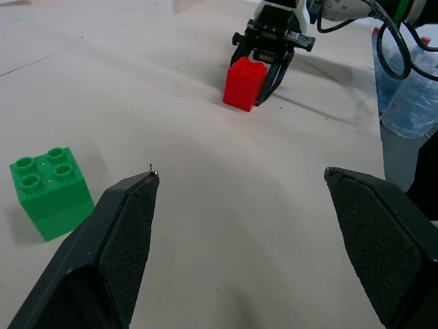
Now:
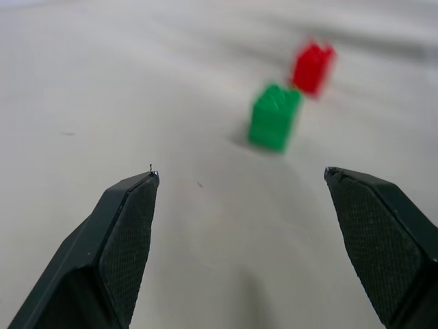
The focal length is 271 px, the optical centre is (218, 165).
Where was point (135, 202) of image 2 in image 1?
on the gripper
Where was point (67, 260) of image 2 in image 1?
on the gripper
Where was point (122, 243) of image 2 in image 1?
on the gripper
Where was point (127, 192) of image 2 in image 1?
on the gripper
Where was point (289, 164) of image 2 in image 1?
[219, 180]
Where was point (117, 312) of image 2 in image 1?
on the gripper
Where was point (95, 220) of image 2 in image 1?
on the gripper
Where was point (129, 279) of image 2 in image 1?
on the gripper
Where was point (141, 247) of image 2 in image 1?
on the gripper
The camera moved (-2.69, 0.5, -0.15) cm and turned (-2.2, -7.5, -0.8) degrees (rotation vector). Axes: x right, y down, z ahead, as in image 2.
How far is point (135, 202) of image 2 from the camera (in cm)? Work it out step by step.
In image 1: it moves with the camera, so can't triangulate
Depth by eye ≈ 7.6 cm
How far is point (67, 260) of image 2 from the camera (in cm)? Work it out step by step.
In image 1: it moves with the camera, so can't triangulate
Depth by eye ≈ 5.7 cm
